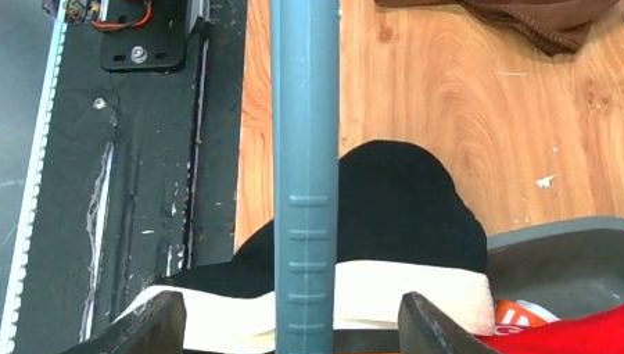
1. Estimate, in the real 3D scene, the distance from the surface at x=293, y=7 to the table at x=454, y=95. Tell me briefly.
Close to 15.3 inches.
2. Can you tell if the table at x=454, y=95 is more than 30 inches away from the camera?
No.
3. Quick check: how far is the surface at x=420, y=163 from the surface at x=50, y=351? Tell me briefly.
Around 11.3 inches, point to point.
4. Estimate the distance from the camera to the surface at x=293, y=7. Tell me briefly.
Depth: 3.9 inches.
